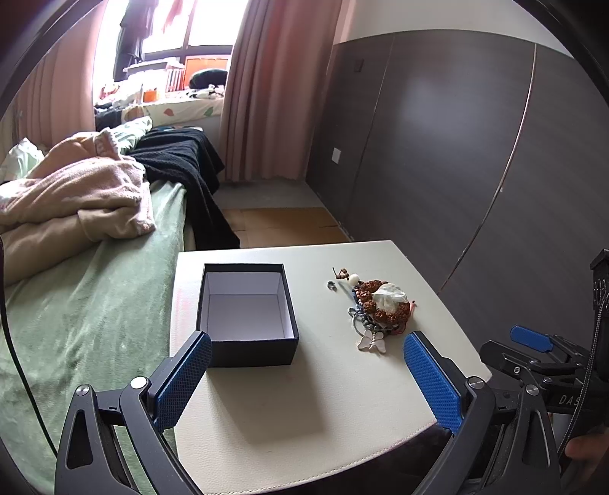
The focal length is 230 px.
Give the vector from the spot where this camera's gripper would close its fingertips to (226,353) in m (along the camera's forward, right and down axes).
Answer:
(0.082, -0.079, 0.054)

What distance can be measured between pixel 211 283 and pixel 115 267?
7.85 inches

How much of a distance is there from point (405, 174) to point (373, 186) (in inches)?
8.65

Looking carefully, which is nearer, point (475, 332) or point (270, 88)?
point (475, 332)

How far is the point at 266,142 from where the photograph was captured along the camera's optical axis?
1.434m

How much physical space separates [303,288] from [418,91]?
0.907 meters

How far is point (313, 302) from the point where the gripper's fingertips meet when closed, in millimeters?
208

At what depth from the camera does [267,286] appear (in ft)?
1.032

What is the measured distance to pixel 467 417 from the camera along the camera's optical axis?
0.046 meters

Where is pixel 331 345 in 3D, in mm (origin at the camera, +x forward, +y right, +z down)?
(287, 32, 103)

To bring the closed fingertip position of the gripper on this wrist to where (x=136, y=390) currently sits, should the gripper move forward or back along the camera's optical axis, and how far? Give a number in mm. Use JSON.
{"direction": "back", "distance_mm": 75}

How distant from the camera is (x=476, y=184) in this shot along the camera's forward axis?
55.3 centimetres

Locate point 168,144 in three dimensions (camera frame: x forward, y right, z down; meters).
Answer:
(0.841, -0.639, -0.557)

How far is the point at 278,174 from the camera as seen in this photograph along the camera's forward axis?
1657mm

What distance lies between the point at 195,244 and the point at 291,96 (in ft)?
3.906

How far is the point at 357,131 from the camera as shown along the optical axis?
1.097 metres

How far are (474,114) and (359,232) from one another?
82.2 centimetres

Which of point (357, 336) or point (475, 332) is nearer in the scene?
point (357, 336)

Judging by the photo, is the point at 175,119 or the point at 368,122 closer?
the point at 368,122

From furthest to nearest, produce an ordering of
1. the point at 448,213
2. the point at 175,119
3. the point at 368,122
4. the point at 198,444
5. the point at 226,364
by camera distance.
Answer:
the point at 175,119 > the point at 368,122 > the point at 448,213 > the point at 226,364 > the point at 198,444

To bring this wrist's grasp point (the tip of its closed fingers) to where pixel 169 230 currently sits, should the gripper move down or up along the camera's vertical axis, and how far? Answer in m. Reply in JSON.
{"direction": "up", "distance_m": 0.104}

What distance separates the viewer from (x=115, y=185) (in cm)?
35.6

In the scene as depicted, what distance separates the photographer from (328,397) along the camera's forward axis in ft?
0.756

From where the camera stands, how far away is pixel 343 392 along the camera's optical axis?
0.238m

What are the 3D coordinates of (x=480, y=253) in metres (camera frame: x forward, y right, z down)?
(0.575, 0.532, -0.034)

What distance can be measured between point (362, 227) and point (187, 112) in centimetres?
136.7

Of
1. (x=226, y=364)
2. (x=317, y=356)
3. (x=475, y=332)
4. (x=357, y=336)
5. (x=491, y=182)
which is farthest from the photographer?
(x=475, y=332)
